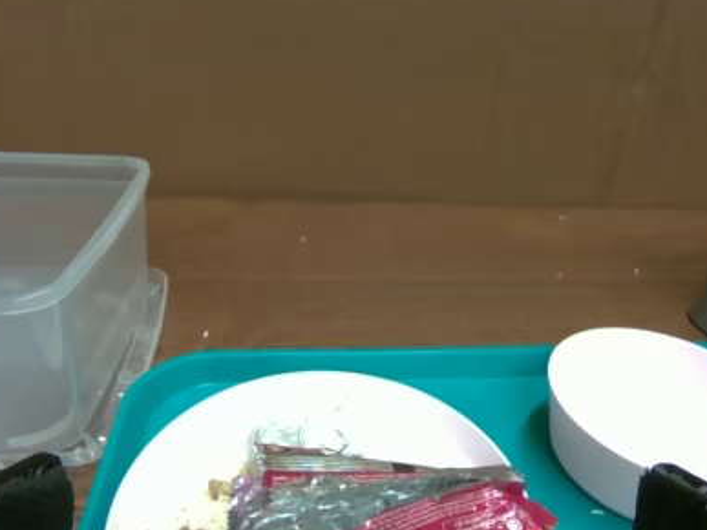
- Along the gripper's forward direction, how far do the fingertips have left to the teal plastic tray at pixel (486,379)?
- Roughly 23.9 centimetres.
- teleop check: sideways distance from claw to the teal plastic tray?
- Right: 8.2 centimetres.
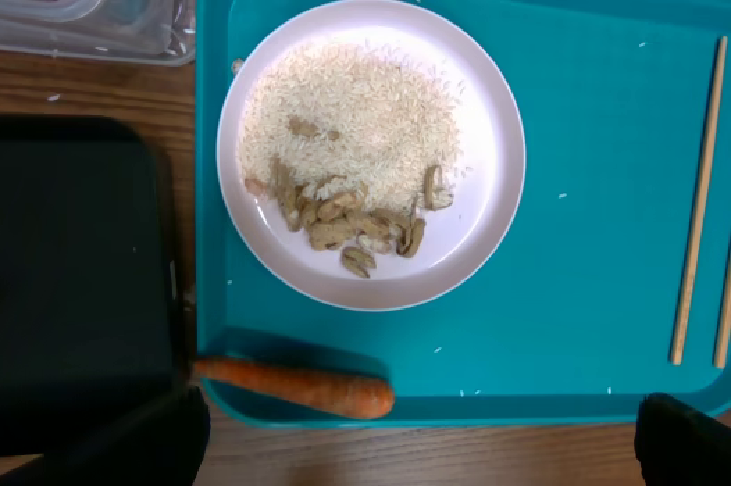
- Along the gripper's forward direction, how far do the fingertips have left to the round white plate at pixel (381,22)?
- Roughly 22.9 centimetres.
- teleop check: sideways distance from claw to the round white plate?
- Left: 2.5 centimetres.
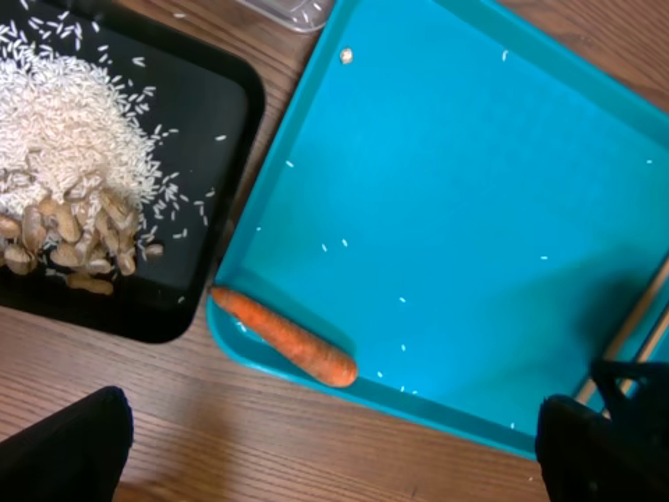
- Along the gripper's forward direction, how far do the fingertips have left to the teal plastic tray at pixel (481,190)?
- Roughly 25.8 centimetres.
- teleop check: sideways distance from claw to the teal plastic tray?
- Right: 11.0 centimetres.
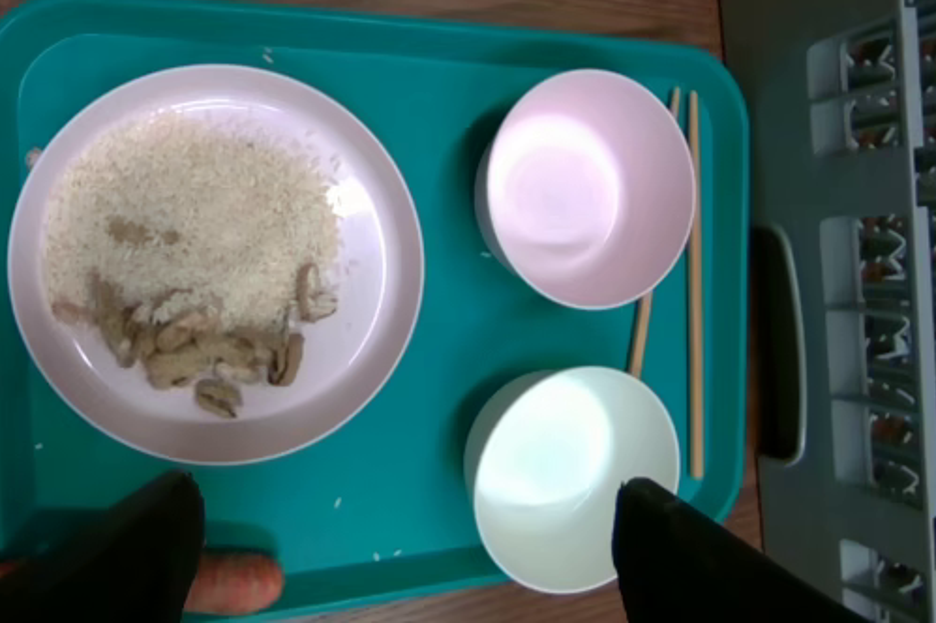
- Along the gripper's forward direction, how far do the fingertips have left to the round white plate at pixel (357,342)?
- Roughly 20.0 centimetres.
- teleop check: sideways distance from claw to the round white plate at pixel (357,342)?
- Left: 2.8 centimetres.
